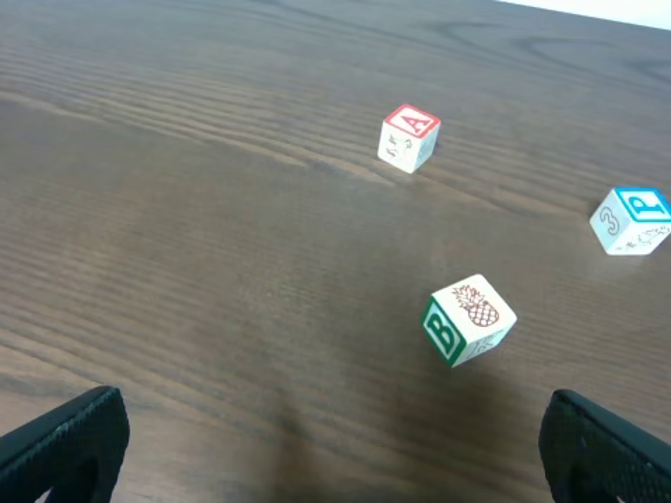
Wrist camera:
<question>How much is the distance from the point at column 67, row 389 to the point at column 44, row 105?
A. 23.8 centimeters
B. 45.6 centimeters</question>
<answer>A</answer>
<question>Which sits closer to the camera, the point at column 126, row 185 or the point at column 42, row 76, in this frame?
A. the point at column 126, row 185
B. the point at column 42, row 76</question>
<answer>A</answer>
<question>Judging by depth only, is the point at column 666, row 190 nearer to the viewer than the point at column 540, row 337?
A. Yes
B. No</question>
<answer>B</answer>
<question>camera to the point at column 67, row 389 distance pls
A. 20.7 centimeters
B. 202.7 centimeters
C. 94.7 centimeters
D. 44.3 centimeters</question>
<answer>A</answer>
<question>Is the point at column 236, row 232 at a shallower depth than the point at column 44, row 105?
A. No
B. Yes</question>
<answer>B</answer>
